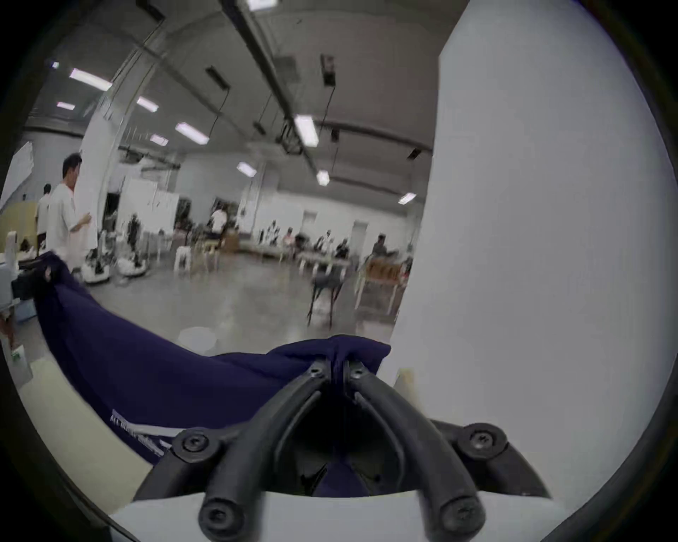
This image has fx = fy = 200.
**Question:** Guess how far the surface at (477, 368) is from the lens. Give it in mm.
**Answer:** Around 382 mm.

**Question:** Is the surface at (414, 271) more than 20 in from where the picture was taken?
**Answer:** yep

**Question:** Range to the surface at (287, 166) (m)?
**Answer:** I'd estimate 6.459 m.

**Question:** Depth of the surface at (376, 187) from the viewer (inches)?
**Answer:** It's about 255.0 in away.

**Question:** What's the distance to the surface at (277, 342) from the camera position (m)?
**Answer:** That's 2.348 m.

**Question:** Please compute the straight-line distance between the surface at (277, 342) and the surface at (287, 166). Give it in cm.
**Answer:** Around 633.8 cm, point to point.

